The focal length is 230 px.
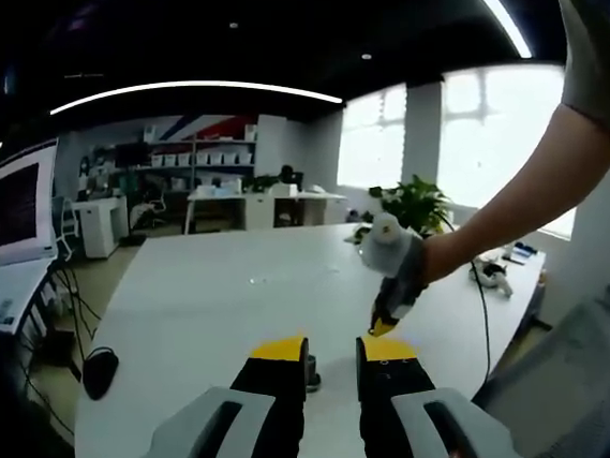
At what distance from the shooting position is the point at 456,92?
6.743 ft

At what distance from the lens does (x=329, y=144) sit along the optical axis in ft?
16.17

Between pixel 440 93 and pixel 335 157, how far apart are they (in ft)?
9.01

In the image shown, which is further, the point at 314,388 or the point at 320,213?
the point at 320,213

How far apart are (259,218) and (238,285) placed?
2591 millimetres

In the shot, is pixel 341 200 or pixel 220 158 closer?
pixel 341 200

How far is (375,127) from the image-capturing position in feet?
11.76

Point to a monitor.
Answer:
(19,201)

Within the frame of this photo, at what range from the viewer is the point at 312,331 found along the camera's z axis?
17.46 inches

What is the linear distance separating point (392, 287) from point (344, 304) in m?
0.27

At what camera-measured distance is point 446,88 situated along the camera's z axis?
2.17m

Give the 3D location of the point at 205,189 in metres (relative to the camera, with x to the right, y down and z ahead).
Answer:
(-1.516, -0.601, 3.165)

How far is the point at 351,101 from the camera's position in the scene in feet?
13.63

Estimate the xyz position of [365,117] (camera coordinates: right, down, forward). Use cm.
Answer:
(108.8, -213.0, 382.6)

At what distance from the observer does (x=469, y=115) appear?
6.443ft

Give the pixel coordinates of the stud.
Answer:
(312, 377)

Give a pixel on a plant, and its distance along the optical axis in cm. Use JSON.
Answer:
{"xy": [413, 209], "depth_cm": 95.1}

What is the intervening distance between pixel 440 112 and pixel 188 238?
10.071 ft

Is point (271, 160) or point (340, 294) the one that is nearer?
point (340, 294)

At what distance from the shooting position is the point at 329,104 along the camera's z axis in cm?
485.6
